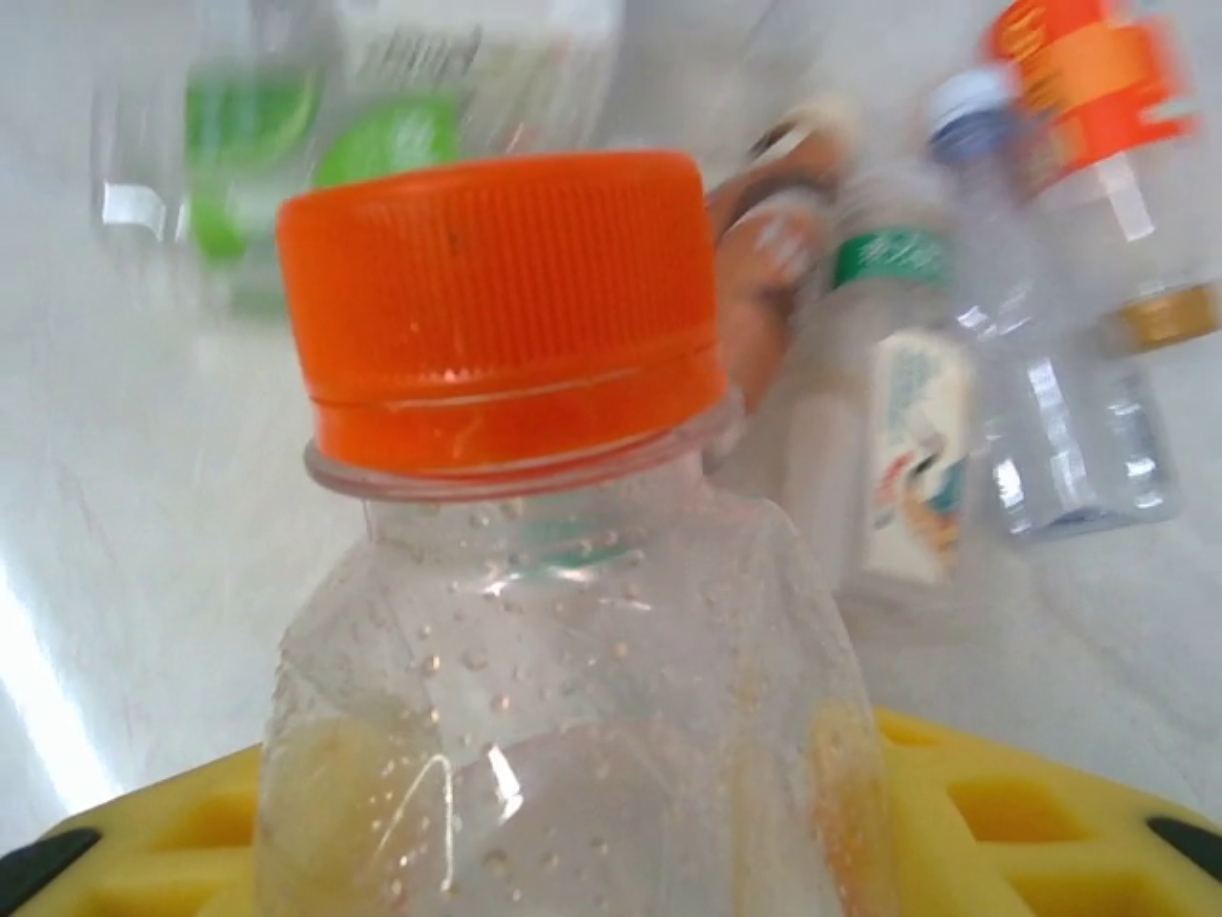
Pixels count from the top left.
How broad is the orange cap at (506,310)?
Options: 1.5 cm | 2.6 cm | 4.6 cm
2.6 cm
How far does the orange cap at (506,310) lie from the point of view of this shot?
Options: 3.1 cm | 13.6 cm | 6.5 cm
6.5 cm
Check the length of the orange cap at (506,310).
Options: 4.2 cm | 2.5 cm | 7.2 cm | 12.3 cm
4.2 cm
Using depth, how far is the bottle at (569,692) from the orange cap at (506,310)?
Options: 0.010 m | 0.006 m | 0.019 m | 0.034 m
0.034 m
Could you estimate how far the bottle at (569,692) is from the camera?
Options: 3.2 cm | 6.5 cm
6.5 cm
